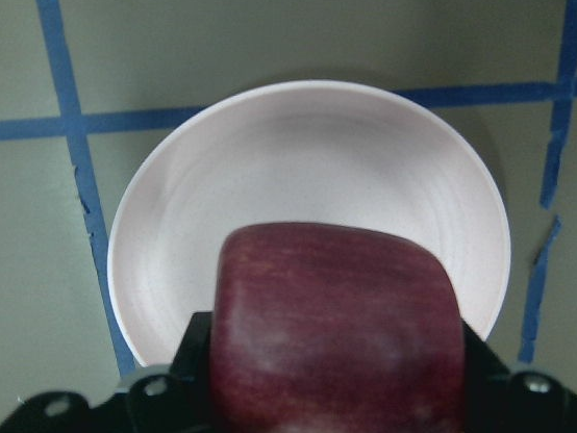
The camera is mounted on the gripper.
I'd like the distance from the camera to pixel (381, 158). Report lengths in mm.
241

Which of the two, pixel (334, 208) or pixel (385, 385), is further from the camera?
pixel (334, 208)

Distance, pixel (295, 211) to pixel (334, 208) (mm)?
21

how far away is pixel (147, 321) from pixel (381, 158)
Report lengths in mm.
147

What's the depth to pixel (147, 321) (mm)?
256

